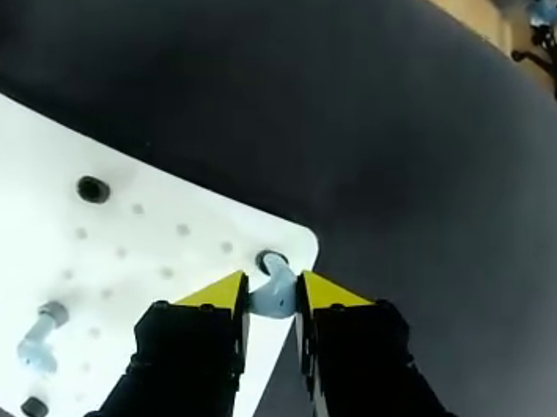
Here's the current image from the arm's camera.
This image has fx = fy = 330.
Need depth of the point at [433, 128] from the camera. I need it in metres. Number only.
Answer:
0.174
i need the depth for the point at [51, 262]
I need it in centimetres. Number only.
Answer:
12.4
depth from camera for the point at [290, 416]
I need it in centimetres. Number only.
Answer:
14.9
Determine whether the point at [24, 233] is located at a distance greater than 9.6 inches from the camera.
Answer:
no
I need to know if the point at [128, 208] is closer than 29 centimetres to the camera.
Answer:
yes
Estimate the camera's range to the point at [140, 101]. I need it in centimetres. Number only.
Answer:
14.0
